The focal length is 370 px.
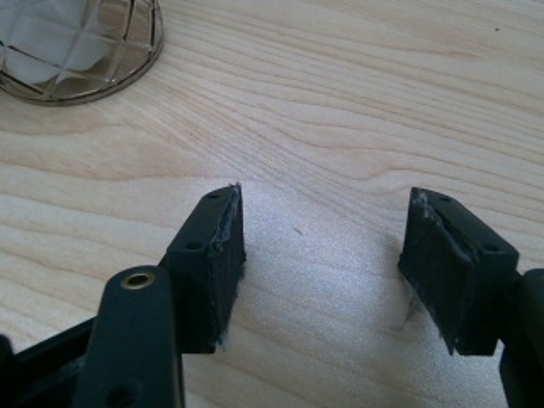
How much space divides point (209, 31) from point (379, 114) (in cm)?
8.4

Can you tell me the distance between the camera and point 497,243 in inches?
2.54

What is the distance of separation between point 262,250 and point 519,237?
0.258ft

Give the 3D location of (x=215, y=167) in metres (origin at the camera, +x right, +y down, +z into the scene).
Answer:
(-0.019, -0.012, 0.126)

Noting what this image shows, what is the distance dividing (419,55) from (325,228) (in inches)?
3.60

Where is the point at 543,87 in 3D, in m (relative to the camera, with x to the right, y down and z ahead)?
(0.108, -0.046, 0.139)

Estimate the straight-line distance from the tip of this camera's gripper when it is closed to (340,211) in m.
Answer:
0.008

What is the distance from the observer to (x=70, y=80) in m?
0.136

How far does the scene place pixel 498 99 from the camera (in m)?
0.137

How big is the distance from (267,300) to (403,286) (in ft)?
0.127

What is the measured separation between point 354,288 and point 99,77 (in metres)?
0.117

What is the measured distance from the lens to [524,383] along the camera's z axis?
0.190 ft

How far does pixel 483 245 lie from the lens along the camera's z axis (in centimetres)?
6.4

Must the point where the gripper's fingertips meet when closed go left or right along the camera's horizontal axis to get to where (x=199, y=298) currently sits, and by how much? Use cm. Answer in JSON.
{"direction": "left", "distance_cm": 2.9}

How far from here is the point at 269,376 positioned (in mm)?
93

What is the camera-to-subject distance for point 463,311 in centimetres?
6.7

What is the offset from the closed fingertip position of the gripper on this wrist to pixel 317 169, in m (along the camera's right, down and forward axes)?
(-0.001, -0.018, 0.012)

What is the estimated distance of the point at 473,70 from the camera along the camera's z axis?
0.476ft

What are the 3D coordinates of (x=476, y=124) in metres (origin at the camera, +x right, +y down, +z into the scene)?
(0.075, -0.029, 0.131)

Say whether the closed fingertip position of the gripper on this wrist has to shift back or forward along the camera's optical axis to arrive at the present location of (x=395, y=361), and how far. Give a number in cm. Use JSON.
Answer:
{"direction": "back", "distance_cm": 1.8}

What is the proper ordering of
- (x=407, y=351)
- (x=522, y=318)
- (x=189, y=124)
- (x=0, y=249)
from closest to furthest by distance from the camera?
(x=522, y=318), (x=407, y=351), (x=0, y=249), (x=189, y=124)

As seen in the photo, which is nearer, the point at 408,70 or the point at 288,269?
the point at 288,269

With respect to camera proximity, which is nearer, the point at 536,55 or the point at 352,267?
the point at 352,267

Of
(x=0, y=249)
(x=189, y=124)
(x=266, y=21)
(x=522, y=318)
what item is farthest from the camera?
(x=266, y=21)

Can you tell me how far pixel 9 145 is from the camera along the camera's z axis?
135mm

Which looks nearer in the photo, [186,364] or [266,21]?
[186,364]

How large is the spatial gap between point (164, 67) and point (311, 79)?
6.0 centimetres
